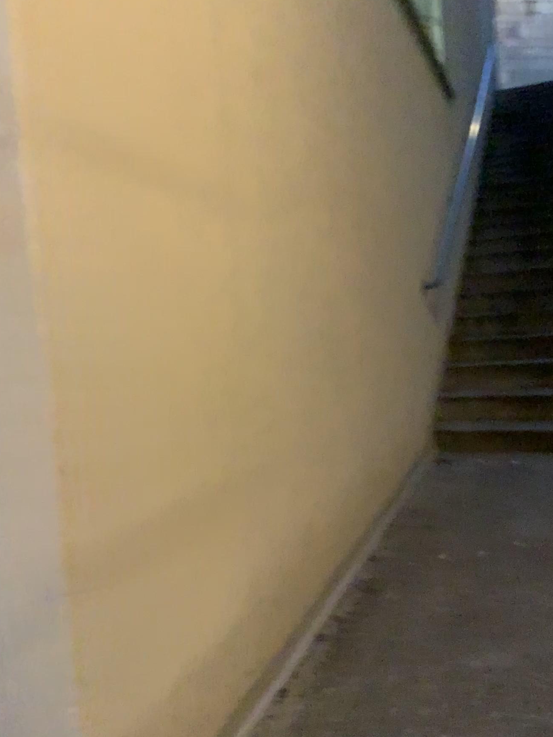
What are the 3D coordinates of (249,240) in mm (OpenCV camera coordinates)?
(-69, -328, 1742)

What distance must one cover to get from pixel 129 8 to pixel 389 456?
225 cm

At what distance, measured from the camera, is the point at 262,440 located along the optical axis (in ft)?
5.78

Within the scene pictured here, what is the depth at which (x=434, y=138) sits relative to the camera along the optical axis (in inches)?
186

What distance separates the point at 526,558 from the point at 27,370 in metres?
1.95

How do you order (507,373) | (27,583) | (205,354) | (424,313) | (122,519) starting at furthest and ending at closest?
1. (507,373)
2. (424,313)
3. (205,354)
4. (122,519)
5. (27,583)

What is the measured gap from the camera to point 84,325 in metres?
1.11

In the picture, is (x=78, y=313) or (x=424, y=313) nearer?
(x=78, y=313)

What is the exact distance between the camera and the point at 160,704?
126cm

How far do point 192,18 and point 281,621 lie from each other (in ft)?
4.92

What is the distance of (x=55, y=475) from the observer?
105cm

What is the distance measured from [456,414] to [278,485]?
2830mm

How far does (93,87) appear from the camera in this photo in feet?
3.82

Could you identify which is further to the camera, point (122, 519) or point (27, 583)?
point (122, 519)

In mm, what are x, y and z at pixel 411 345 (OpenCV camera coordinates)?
(729, -126, 3701)

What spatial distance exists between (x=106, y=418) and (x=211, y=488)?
0.41 m

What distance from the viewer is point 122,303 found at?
3.95ft

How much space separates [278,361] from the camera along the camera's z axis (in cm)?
189

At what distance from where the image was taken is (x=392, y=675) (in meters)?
1.74

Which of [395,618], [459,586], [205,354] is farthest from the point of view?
[459,586]

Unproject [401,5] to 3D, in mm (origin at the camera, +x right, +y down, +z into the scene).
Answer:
(740, -2141, 4010)

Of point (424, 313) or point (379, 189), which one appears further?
point (424, 313)

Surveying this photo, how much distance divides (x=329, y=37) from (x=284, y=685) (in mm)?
2155
